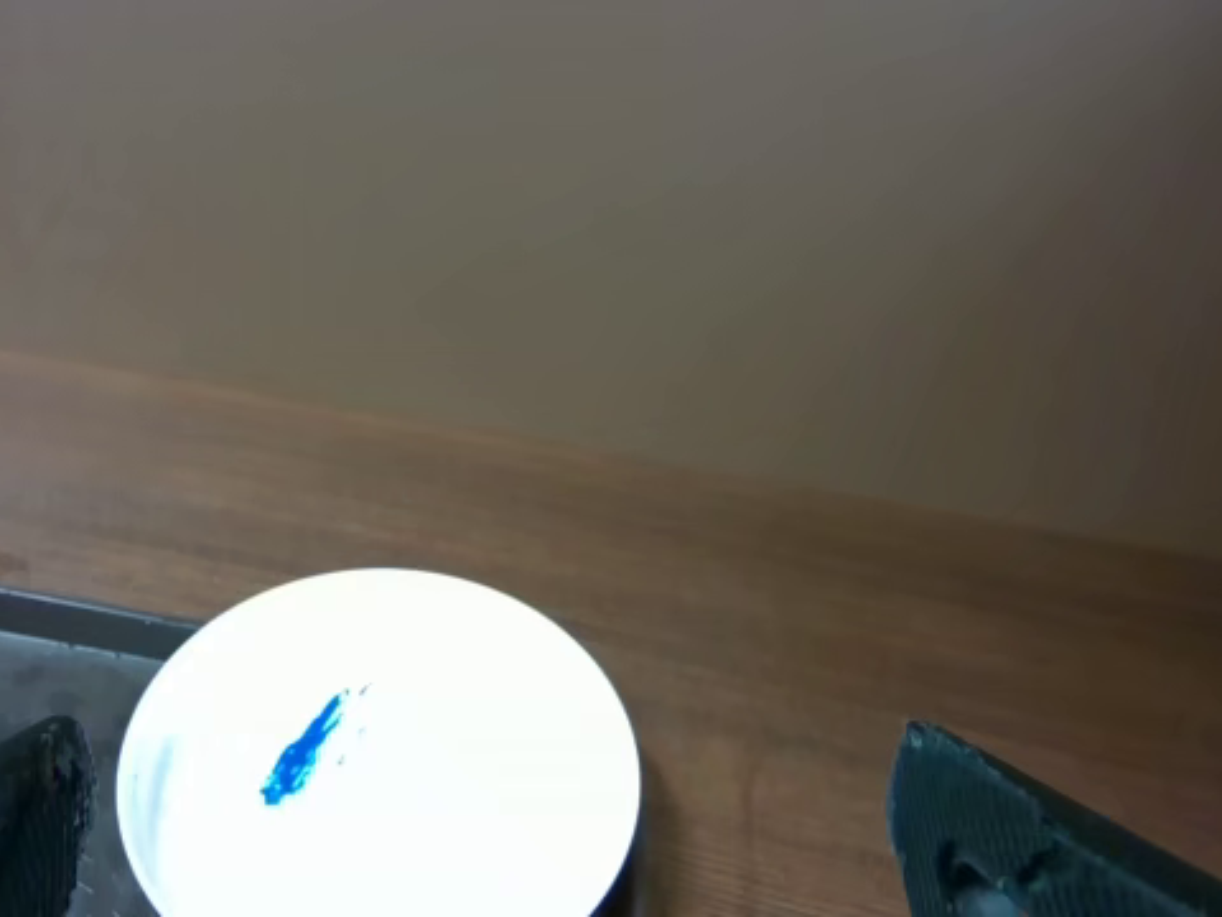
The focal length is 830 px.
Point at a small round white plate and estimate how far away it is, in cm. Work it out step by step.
Position in the image: (383, 765)
Endpoints: (123, 743), (635, 743)
Span in pixels = 635 - 123 = 512 px
Physical span ≈ 18.3 cm
Depth = focal length × physical span / span in pixels = 830 × 18.3 / 512 = 29.7 cm
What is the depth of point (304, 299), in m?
0.617
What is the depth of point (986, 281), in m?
0.531
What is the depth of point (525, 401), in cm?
62.1
